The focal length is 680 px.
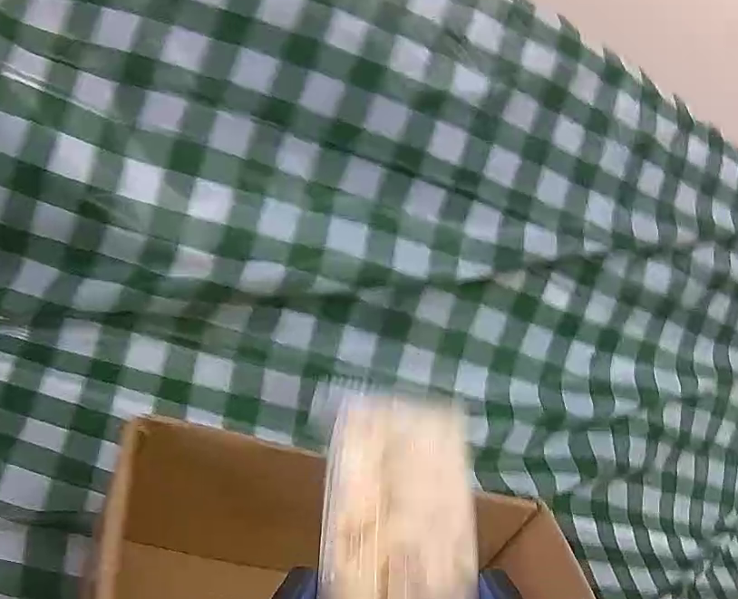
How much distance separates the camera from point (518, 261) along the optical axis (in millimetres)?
654

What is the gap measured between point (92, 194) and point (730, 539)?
861mm

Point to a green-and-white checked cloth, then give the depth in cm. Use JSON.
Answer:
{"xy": [238, 178], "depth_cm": 56.7}

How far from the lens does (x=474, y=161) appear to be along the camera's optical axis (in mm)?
627

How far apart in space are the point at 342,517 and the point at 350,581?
0.017 m

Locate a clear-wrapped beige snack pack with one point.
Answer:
(398, 531)

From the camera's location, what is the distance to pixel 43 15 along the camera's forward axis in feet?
1.574

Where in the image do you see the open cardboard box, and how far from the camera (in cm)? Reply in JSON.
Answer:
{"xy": [204, 514], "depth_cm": 38.5}

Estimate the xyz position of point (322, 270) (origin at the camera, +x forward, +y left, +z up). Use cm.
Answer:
(58.1, 4.0, 2.5)

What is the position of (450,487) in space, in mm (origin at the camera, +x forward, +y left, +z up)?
(161, -20, -46)

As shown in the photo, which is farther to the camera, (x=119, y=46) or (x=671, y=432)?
(x=671, y=432)

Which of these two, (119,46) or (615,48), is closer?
(119,46)

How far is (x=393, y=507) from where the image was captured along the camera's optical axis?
15.5 cm

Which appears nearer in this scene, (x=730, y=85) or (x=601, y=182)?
(x=601, y=182)

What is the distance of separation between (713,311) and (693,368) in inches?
3.04

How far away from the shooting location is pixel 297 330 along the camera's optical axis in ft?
2.029

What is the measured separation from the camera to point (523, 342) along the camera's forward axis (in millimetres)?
690

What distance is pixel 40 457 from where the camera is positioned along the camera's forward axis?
1.433 ft

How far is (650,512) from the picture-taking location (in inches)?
29.28

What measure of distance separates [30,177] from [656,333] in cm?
67.3
